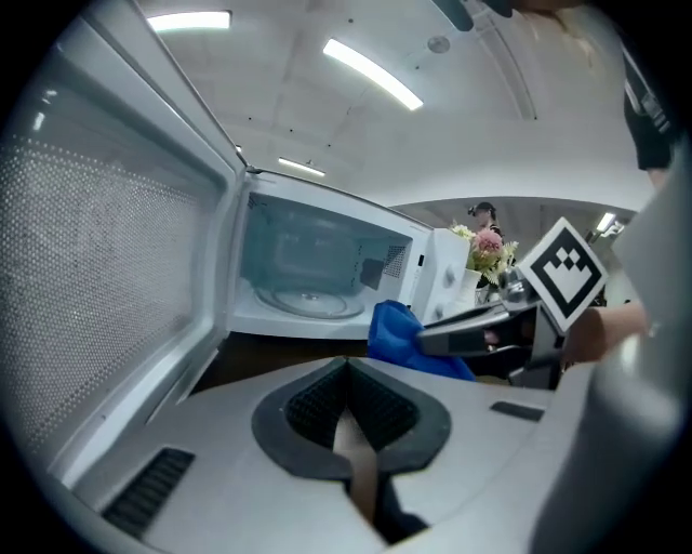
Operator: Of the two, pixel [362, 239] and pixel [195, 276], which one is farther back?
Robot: pixel [362, 239]
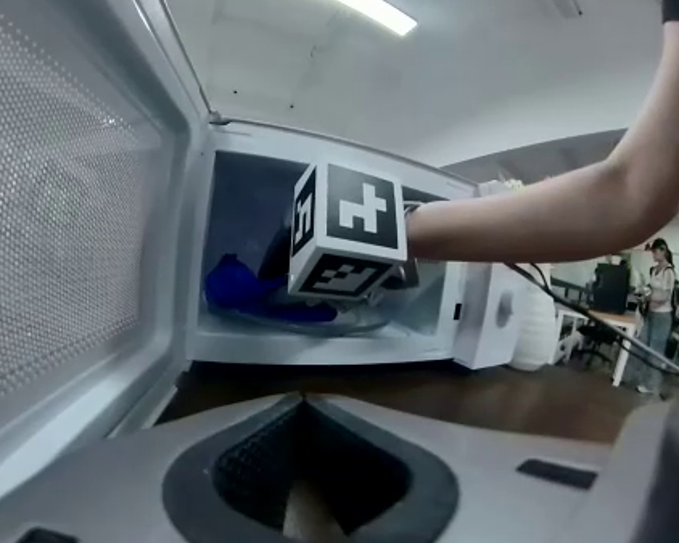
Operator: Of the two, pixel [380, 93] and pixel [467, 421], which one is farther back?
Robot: pixel [380, 93]
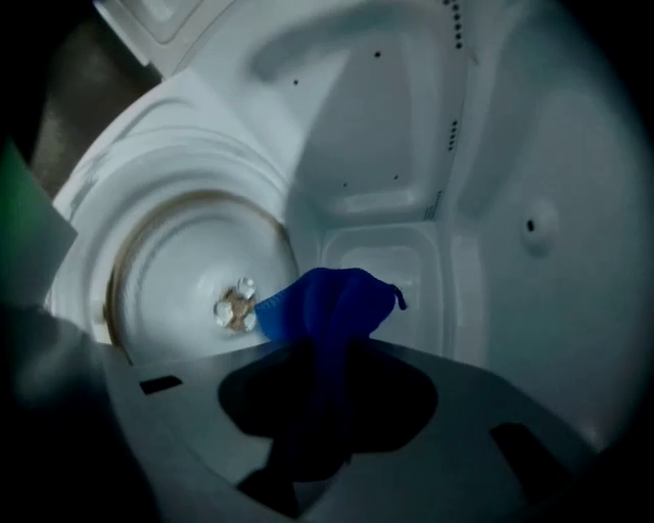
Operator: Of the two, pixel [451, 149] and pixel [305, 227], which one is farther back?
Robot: pixel [305, 227]
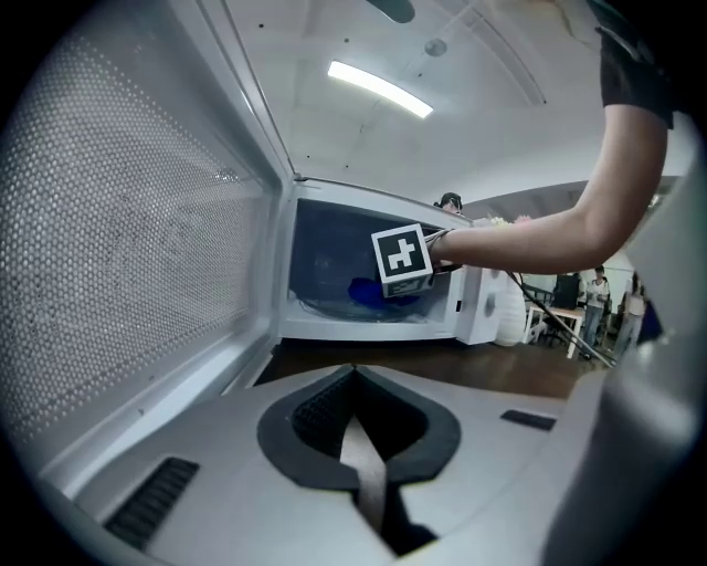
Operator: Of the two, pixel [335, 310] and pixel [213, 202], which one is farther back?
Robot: pixel [335, 310]
